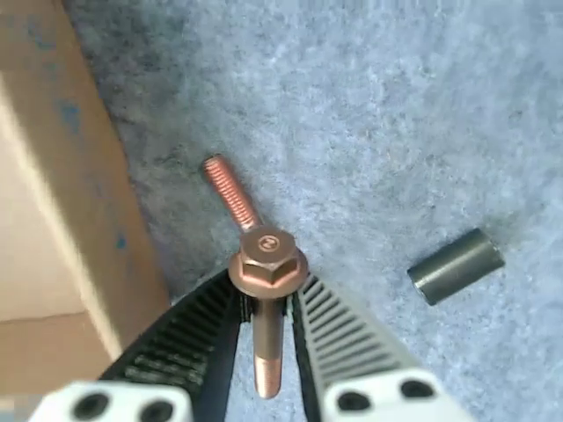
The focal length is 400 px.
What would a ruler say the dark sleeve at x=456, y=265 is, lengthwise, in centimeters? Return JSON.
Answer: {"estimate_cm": 3.4}
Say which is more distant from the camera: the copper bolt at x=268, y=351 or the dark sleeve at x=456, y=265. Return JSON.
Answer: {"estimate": "dark sleeve"}
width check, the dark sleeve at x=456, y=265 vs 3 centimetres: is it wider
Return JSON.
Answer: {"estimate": false}
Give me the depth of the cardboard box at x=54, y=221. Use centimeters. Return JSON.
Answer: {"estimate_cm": 11.2}
